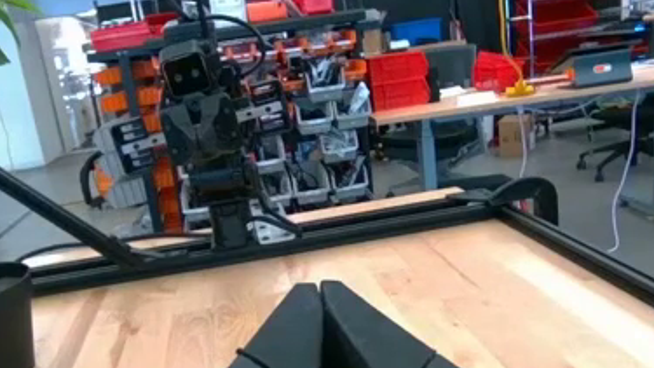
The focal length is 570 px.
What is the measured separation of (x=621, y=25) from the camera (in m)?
2.98

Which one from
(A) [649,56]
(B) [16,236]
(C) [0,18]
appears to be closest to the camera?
(C) [0,18]

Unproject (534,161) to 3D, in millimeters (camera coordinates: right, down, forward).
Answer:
(1119, -120, 3252)

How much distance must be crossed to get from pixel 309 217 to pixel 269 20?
120.5cm

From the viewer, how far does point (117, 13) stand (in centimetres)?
256.9

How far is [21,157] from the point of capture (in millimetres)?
3749

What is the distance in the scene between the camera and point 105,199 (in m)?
2.95

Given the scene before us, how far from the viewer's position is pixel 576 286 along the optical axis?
529mm

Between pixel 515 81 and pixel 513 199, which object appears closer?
pixel 513 199

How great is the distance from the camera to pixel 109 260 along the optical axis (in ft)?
2.22

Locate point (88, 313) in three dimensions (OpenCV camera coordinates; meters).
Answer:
(-0.256, 0.138, 0.579)

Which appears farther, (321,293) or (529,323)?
(529,323)

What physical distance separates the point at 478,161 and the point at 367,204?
2.20 metres

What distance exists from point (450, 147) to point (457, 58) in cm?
36.5

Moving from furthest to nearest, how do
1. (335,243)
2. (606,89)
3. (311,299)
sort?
(606,89) > (335,243) > (311,299)

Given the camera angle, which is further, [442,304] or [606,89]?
[606,89]

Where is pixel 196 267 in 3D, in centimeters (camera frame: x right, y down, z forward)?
(-15.7, 10.0, 66.4)

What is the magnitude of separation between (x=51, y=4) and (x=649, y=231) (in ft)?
12.43

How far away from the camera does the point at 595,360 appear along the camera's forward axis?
1.381ft

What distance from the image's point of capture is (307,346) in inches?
3.00

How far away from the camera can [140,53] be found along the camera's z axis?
1.85 metres

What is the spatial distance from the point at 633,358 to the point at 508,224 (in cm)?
29.0

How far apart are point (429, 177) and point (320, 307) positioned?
212.2cm
